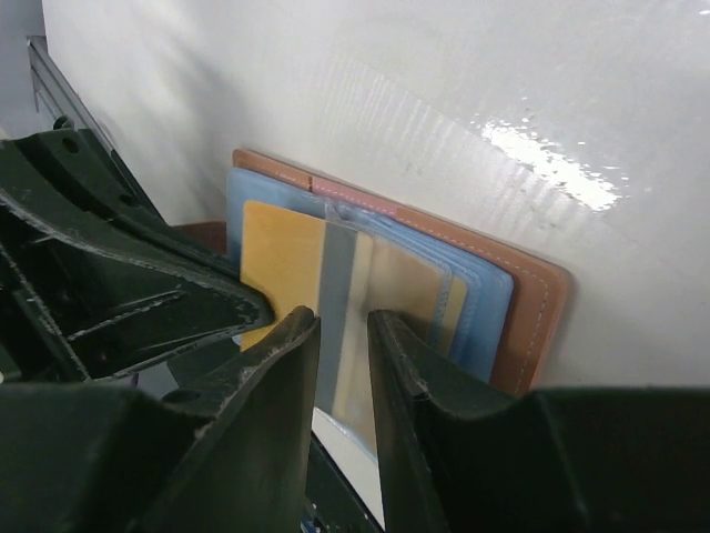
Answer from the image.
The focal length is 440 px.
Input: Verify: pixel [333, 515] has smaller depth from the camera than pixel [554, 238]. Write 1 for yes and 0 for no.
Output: 0
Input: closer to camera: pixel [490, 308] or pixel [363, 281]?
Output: Should be pixel [490, 308].
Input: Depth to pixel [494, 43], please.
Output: Depth: 10.9 centimetres.
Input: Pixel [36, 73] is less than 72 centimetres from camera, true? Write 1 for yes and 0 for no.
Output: 1
